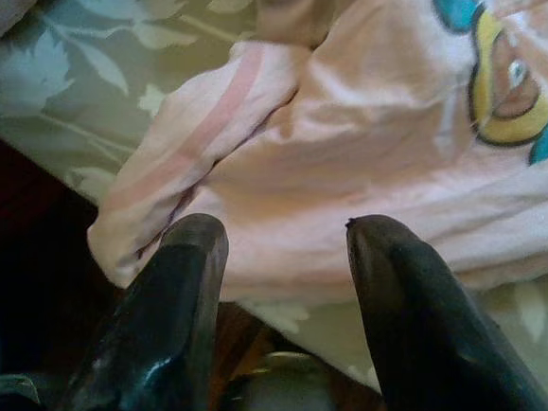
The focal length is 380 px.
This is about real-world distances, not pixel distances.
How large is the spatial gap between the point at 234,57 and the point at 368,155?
0.073 metres

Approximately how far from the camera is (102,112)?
212 mm

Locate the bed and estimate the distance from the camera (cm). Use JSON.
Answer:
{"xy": [63, 84], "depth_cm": 21.5}

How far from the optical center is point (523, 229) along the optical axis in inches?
5.71

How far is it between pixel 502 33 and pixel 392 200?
7.5 cm

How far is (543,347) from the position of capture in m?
0.163

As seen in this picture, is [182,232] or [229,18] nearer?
[182,232]

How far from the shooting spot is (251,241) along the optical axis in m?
0.159

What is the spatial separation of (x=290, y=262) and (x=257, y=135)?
53 millimetres

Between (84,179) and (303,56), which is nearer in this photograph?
(303,56)

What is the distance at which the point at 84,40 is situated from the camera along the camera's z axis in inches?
8.22

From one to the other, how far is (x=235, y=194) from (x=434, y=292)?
0.108m

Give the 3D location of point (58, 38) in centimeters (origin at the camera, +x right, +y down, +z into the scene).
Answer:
(-12.0, -9.3, 21.1)

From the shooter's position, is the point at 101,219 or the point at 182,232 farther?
the point at 101,219

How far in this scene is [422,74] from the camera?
0.131m

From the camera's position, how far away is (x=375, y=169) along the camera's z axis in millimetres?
146

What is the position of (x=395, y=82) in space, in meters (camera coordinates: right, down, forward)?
(0.043, -0.043, 0.132)

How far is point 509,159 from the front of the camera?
0.480 ft
